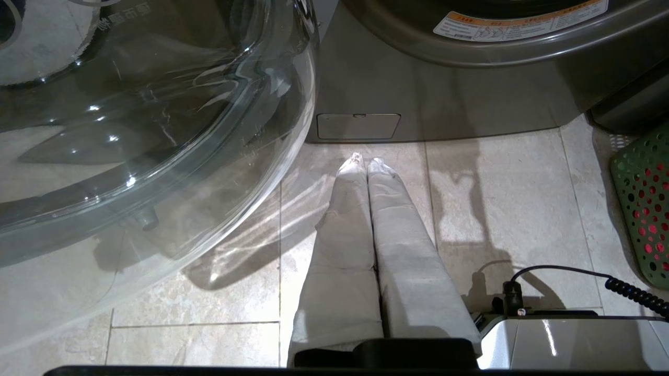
The point at 251,256 lies at roughly 717 millimetres from the camera.
The point at 502,93 lies at roughly 609 millimetres from the camera.
The point at 650,108 lies at roughly 710 millimetres from the camera.
The point at 575,288 lies at roughly 708 millimetres from the camera.
The point at 450,226 lies at roughly 743 millimetres from the camera.
The point at 572,43 lies at roughly 506 millimetres from the camera.
Straight-line distance, the point at 650,108 to the point at 251,256: 891 millimetres.
The point at 301,185 has a depth from the camera of 762 millimetres.
